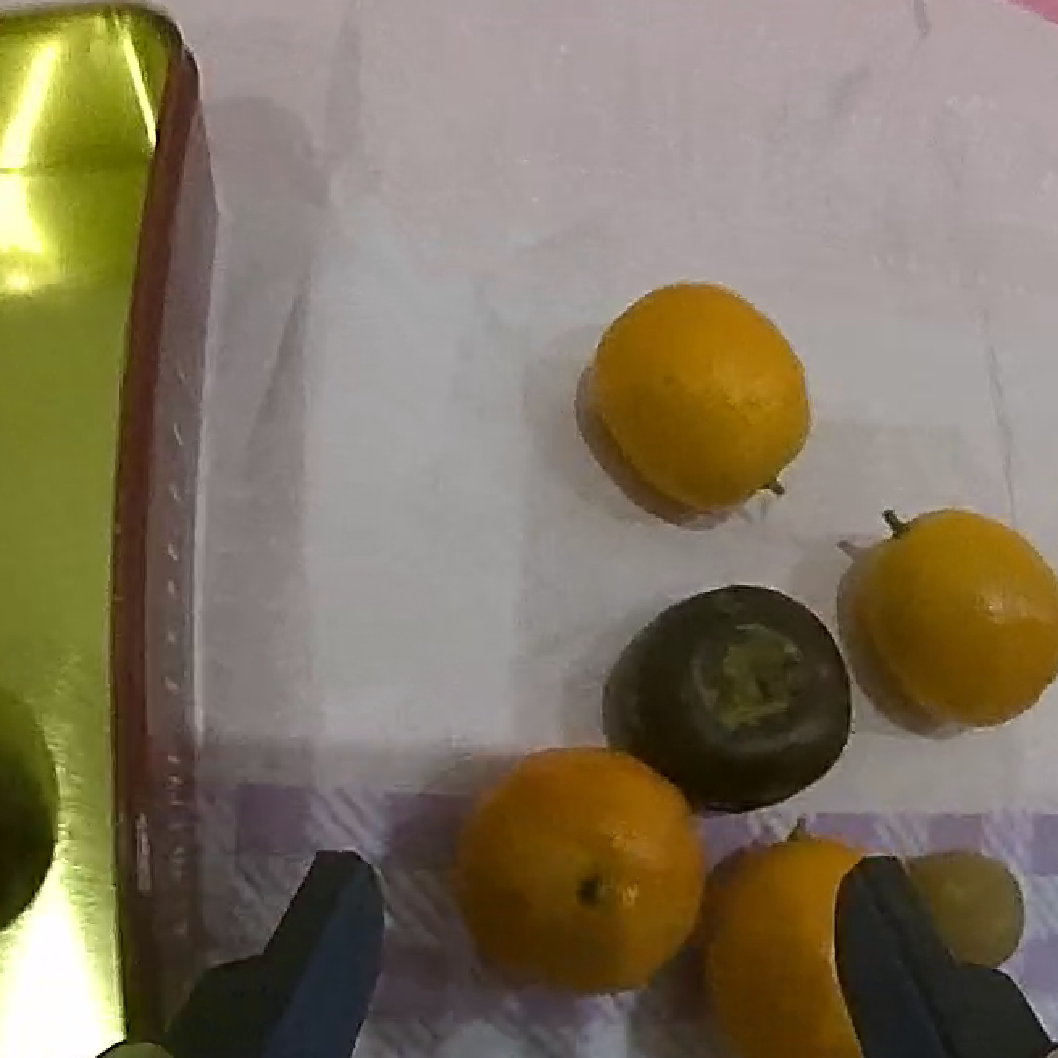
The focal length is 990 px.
Viewed from the camera, which direction does the small greenish-brown fruit at (x=963, y=887) move if it trades places with the orange at (x=578, y=858): right or left? left
Reading the scene left to right like a line of text, which comes first, the dark round fruit at (x=729, y=691) or the small greenish-brown fruit at (x=963, y=887)? the dark round fruit
